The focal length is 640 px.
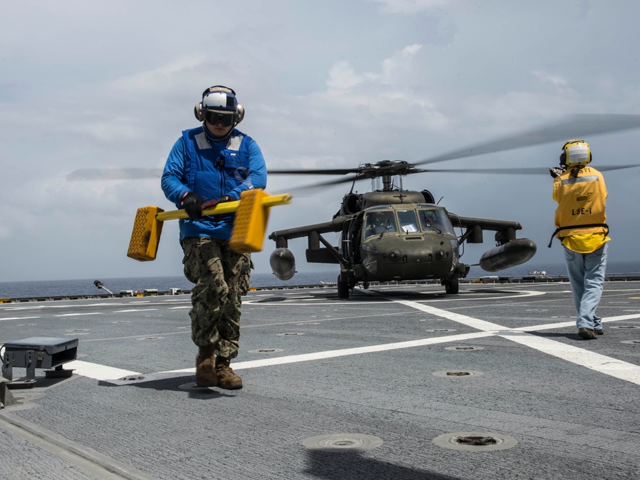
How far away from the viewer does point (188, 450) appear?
104 inches

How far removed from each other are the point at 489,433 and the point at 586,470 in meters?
0.57

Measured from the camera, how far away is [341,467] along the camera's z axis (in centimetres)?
233

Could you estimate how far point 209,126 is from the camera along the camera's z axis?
451 cm

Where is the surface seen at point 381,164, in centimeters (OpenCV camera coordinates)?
(157, -193, 1641)

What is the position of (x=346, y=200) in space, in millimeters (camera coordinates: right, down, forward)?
(725, -1069, 17277)

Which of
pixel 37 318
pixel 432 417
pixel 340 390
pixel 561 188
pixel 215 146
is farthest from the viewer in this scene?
pixel 37 318

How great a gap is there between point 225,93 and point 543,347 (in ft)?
10.8

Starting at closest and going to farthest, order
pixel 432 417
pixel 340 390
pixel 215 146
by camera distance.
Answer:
pixel 432 417
pixel 340 390
pixel 215 146

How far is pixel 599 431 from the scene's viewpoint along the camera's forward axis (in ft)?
8.82

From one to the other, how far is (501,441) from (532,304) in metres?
8.59

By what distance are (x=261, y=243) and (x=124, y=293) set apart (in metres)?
25.0

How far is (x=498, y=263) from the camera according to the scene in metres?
17.3

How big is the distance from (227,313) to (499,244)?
1550cm

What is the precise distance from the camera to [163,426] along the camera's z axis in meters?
3.10

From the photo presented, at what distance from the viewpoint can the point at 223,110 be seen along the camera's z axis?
4.45 meters

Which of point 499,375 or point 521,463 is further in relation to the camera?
point 499,375

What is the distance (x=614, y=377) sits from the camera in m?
3.85

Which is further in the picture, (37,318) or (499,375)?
(37,318)

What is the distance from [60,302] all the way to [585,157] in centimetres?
1970

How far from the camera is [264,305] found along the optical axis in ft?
46.3

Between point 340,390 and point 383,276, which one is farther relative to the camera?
point 383,276

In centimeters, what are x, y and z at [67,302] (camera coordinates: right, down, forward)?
(-895, 220, 2270)
